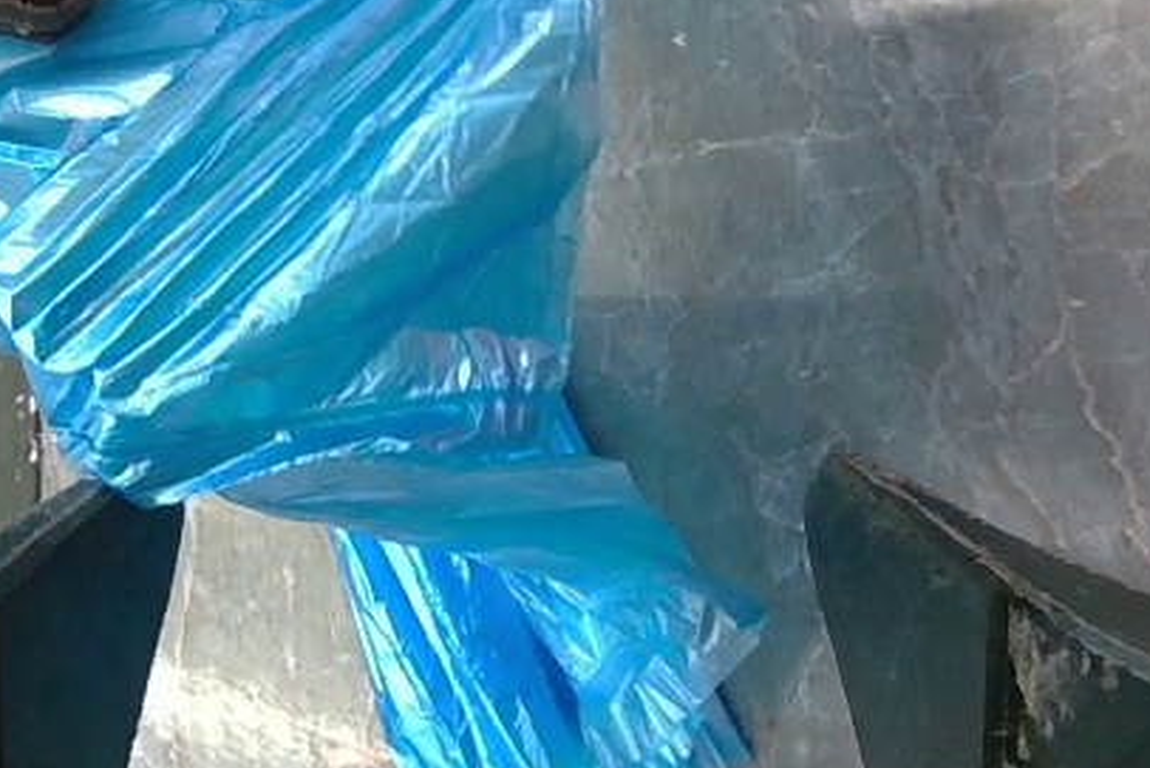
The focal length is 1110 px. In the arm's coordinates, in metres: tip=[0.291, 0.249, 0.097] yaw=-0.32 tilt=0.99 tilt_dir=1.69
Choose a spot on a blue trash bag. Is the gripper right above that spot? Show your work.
Blue trash bag: at (262, 219)
Where the gripper would land: (489, 475)
Error right in the image ~ 0.003 m
Error up in the image ~ 0.030 m
Image right, in the arm's axes = (cos(yaw), sin(yaw)) = (cos(-0.32), sin(-0.32)) = (0.949, -0.315)
Image up, in the arm's axes = (-sin(yaw), cos(yaw)) = (0.315, 0.949)
Move = error right * image right + error up * image up = 0.003 * (0.949, -0.315) + 0.030 * (0.315, 0.949) = (0.012, 0.028) m
Target = tip + move = (0.291, 0.249) + (0.012, 0.028) = (0.303, 0.277) m
Distance to move = sqrt(0.012**2 + 0.028**2) = 0.030 m
Lined up (within 0.02 m)? 0.030 >= 0.02, so no
